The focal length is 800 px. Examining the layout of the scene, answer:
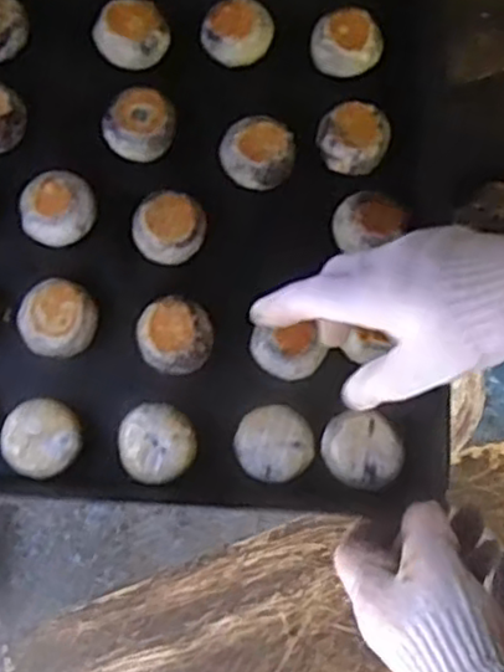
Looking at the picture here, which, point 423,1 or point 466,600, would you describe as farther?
point 423,1

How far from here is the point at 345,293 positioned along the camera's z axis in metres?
0.450

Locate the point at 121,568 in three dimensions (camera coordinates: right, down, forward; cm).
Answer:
(-21.0, 37.3, 126.2)

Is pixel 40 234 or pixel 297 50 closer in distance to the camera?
pixel 40 234

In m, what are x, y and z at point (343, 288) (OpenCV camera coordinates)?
(0.051, -0.026, 0.452)

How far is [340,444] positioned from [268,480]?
54 millimetres

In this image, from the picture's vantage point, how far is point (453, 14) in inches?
26.61

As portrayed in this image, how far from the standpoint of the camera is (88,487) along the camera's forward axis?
0.512 metres

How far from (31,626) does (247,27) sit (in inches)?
38.50

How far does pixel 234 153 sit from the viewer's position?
1.944 feet

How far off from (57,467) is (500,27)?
503mm

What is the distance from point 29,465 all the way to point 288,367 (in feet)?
0.614

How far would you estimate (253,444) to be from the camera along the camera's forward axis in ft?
1.756

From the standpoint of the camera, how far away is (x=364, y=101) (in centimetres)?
60.8

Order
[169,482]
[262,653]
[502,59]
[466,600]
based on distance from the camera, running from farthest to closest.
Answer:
[262,653], [502,59], [169,482], [466,600]

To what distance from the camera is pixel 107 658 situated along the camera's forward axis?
1.208 metres

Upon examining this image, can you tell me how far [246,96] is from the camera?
670 mm

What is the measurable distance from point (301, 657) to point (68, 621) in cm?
36.8

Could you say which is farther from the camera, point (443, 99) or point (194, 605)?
point (194, 605)

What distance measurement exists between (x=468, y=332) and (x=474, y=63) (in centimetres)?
33.2

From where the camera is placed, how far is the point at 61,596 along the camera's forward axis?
1243mm

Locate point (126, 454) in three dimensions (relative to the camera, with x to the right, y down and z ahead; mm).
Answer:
(-85, 79, 532)

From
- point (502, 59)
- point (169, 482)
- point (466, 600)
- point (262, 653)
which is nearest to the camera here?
point (466, 600)
